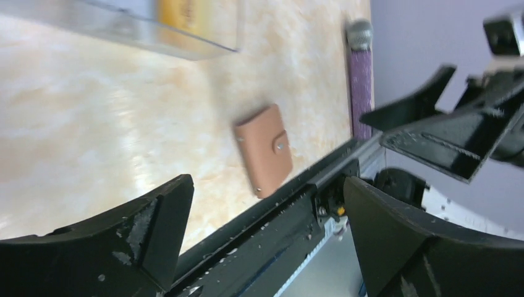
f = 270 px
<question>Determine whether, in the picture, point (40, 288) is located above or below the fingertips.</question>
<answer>below</answer>
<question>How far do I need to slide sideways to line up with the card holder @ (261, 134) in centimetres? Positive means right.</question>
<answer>-0.7</answer>
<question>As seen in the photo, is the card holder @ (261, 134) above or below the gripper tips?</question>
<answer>above</answer>
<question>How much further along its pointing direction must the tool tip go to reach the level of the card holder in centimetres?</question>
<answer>15.0</answer>
